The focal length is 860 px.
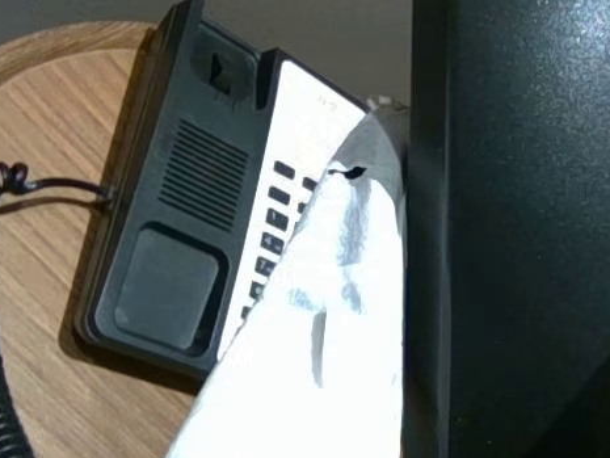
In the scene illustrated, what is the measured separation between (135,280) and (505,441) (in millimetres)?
377

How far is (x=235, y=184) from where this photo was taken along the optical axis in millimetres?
499

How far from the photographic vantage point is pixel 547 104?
0.317 feet

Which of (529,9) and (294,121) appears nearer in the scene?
(529,9)

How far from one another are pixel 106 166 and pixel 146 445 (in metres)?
0.153

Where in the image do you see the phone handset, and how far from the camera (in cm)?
(549, 89), 9.7 cm

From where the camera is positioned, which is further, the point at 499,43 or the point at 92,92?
the point at 92,92

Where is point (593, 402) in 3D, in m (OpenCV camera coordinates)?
(0.032, 0.019, 0.092)

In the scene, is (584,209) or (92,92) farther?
(92,92)

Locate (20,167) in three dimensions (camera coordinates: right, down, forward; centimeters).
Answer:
(-13.8, -3.1, 45.6)

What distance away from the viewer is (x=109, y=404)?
1.473ft

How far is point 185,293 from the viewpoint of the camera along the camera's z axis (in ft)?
1.543

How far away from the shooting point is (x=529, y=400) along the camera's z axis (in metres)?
0.093

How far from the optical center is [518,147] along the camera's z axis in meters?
0.096

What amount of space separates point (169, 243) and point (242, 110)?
0.097 metres

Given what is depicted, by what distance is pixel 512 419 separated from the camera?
92mm

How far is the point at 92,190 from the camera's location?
1.561 feet
